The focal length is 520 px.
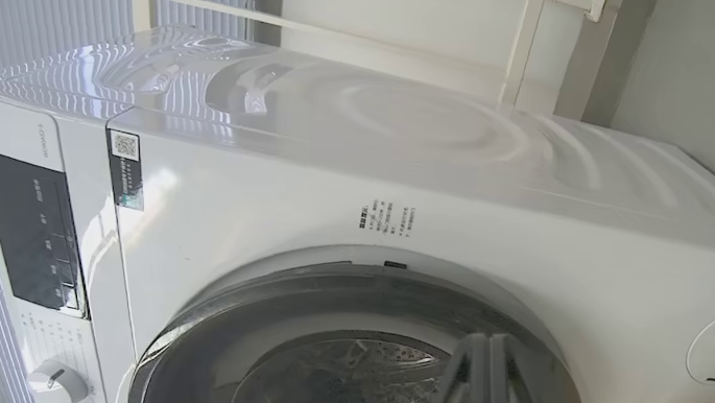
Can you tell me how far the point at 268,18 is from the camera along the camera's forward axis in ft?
4.09

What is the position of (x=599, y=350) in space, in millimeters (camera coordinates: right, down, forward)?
(245, 151, 473)

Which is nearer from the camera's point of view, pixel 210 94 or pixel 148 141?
pixel 148 141

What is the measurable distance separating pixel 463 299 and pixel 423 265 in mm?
49

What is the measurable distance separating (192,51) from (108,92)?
181 millimetres

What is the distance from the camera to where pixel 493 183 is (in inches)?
18.25

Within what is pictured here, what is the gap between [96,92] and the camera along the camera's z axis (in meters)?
0.50

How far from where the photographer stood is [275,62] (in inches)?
27.78

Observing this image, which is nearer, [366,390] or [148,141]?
[148,141]

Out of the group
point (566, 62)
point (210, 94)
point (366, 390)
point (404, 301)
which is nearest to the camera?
point (404, 301)

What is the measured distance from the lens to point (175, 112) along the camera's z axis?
0.49 m

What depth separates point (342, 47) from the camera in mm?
1247

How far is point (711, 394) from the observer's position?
18.80 inches

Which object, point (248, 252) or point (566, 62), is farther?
point (566, 62)

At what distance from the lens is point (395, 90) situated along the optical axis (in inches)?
27.39

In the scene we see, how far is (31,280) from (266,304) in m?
0.24

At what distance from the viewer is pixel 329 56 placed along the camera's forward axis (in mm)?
1256

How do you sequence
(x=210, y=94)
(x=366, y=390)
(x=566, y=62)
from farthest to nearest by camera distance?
(x=566, y=62) > (x=366, y=390) > (x=210, y=94)

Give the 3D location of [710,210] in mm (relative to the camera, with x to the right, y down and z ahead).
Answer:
(382, 5, 493)

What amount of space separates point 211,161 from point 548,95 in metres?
1.01

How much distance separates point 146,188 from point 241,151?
3.35 inches

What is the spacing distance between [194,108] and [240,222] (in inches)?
4.71

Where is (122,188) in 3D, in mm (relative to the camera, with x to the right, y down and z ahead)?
(-184, -8, 463)
